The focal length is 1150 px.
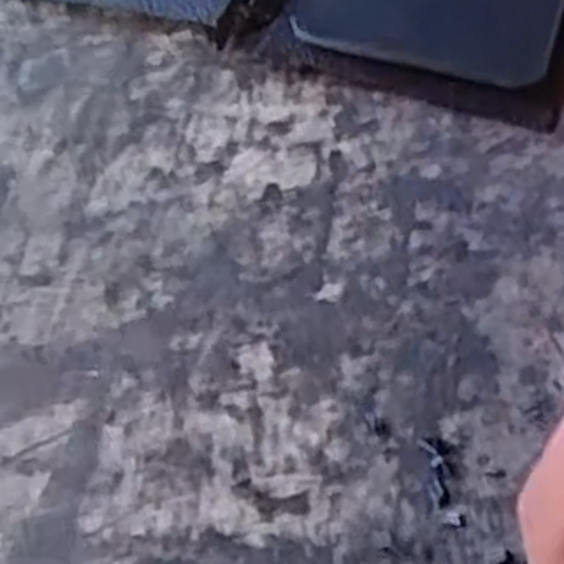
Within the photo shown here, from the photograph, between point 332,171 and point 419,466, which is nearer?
point 419,466

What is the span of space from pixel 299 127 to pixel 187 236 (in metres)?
0.051

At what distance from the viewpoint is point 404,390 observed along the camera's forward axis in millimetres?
282

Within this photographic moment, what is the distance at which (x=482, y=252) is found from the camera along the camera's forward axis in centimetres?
30.7

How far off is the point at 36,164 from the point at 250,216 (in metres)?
0.064

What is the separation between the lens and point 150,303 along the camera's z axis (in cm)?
29.8

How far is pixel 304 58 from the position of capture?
34.4 cm

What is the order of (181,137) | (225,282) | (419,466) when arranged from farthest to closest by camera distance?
(181,137), (225,282), (419,466)

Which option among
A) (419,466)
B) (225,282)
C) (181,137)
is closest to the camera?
(419,466)

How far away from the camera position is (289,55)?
13.60 inches

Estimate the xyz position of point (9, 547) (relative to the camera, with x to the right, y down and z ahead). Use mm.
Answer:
(-58, 56, 259)

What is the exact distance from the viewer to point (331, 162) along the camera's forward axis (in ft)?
1.069

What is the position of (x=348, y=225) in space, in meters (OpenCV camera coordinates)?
(0.018, -0.015, 0.311)

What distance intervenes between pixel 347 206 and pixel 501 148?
0.167 feet

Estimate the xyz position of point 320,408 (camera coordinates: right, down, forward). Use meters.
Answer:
(0.009, 0.030, 0.279)

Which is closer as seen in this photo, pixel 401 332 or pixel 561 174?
pixel 401 332

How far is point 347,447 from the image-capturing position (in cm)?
27.3

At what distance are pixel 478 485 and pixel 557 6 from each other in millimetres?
167

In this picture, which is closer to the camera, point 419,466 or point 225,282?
point 419,466

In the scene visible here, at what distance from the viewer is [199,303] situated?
11.67 inches

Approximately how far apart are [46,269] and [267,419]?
0.074 meters

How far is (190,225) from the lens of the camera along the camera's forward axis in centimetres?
31.1

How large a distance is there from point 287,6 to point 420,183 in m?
0.079
